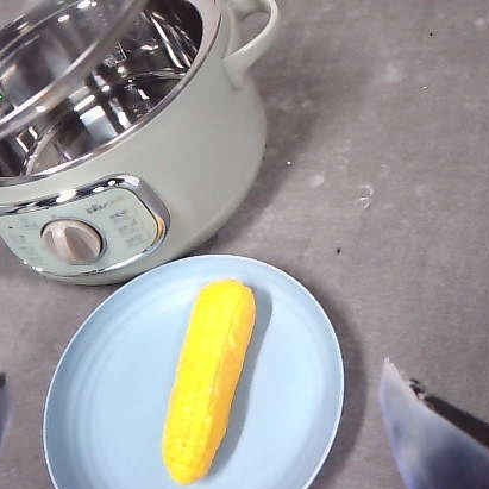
Straight-line range from the fingertips to the blue plate at (298, 417): 205 millimeters.
Along the tool axis, the corn at (211, 376) sits beyond the tool tip by 164 millimeters.
Measured sideways from the fingers, the position of the corn at (211, 376) is 7 millimeters to the right.
